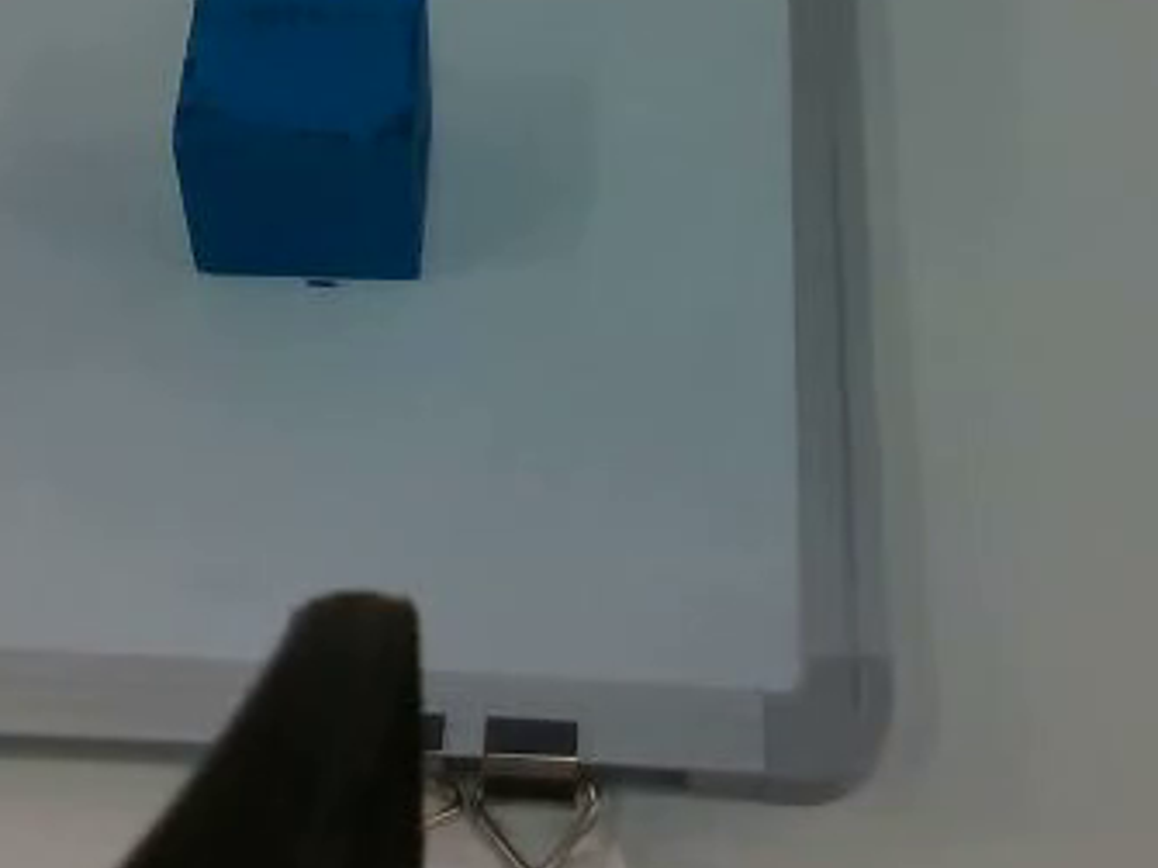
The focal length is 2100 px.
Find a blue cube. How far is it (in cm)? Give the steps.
Pixel: (305, 122)
Edge pixels: (174, 121), (430, 127)
Size in pixels = sqrt((430 - 174)**2 + (127 - 121)**2) = 256 px
Real size ~ 5.2 cm
Depth = focal length * real size / size in pixels = 2100 * 5.2 / 256 = 42.7 cm
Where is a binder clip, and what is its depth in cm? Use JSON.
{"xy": [537, 814], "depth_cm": 39.4}
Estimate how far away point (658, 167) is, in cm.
48.4
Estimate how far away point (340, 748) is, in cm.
9.6
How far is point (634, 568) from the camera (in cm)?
41.9
